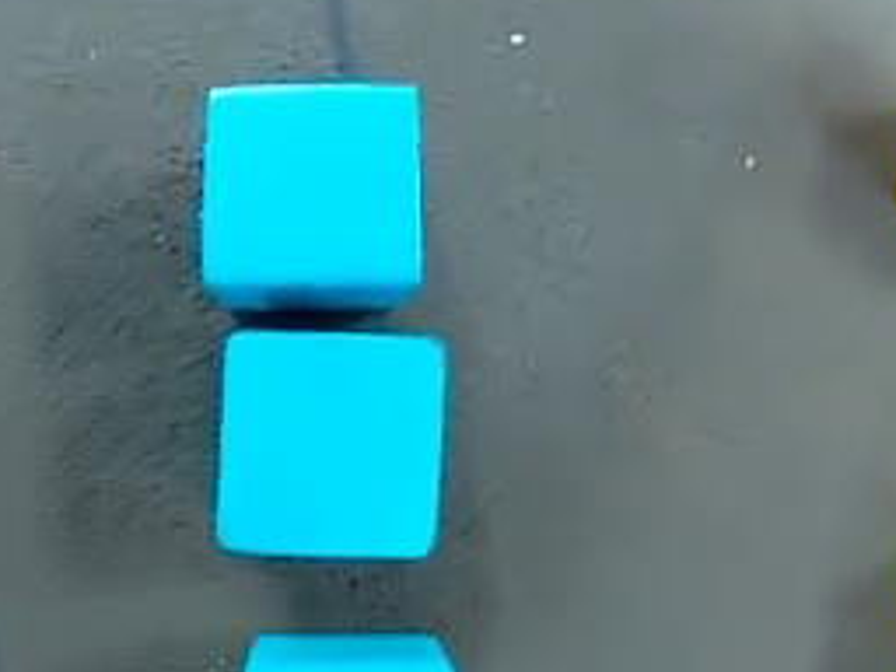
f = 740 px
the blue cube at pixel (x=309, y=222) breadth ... 3.0 centimetres
